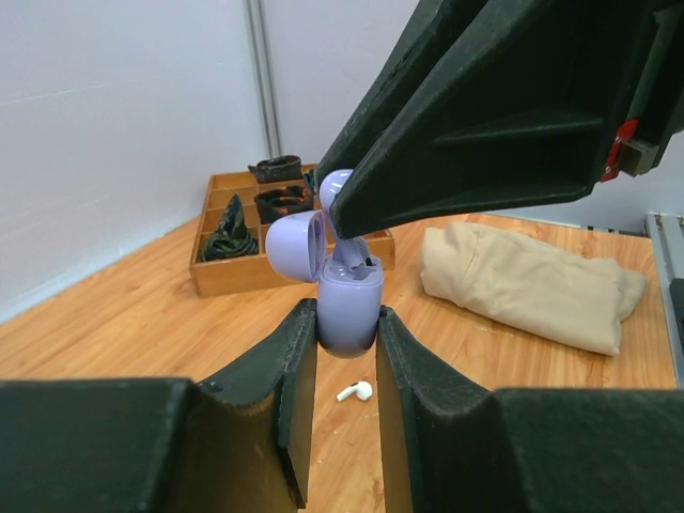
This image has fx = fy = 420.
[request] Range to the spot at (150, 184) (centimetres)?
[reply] 69 cm
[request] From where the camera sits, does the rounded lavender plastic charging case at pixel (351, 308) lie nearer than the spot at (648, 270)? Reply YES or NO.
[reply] YES
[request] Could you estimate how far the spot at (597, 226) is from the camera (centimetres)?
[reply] 71 cm
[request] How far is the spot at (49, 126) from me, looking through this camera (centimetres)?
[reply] 54 cm
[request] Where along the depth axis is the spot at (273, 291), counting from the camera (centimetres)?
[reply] 54 cm
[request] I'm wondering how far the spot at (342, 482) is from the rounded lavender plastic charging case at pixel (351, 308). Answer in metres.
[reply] 0.25 m
